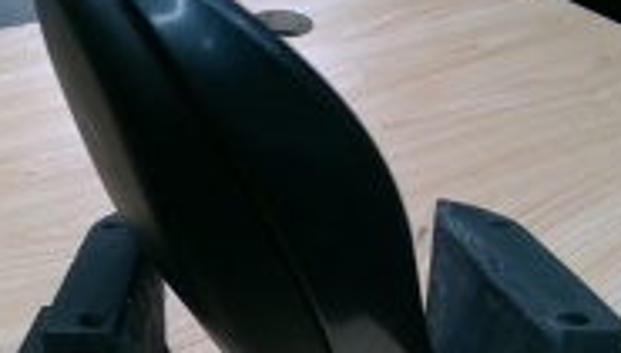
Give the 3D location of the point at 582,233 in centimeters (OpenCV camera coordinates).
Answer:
(14.1, 3.1, 40.0)

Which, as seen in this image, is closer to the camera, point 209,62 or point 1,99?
point 209,62

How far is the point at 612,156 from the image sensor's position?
464 millimetres

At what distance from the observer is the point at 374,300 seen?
0.077 m

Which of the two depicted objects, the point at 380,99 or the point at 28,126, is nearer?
the point at 28,126

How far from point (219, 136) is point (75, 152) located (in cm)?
36.8

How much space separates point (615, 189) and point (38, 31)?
15.79 inches

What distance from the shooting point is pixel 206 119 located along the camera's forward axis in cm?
6.5

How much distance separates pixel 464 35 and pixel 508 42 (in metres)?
0.033

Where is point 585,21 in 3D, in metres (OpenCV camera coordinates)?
(0.220, -0.124, 0.628)

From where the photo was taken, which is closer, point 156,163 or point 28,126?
point 156,163

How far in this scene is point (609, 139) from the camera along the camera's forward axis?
0.481 metres

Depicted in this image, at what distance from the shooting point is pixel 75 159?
1.332 ft

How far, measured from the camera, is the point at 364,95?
498mm

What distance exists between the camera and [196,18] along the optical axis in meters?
0.065

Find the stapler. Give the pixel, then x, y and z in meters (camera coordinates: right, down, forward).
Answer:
(233,173), at (-0.007, 0.000, 0.067)

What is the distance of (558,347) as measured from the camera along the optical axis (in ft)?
0.238
